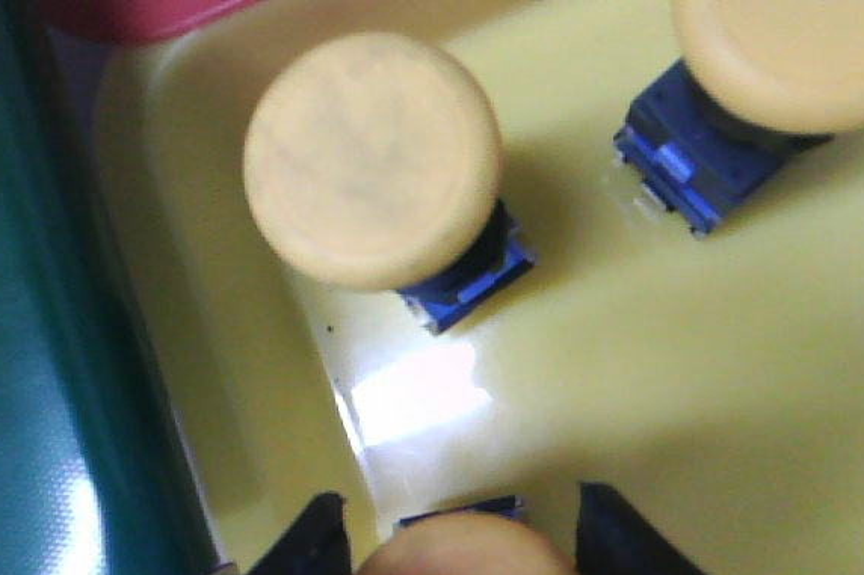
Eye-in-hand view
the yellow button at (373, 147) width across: 4 cm.
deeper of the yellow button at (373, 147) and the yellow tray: The yellow tray.
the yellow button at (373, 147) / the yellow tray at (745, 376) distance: 11 cm.
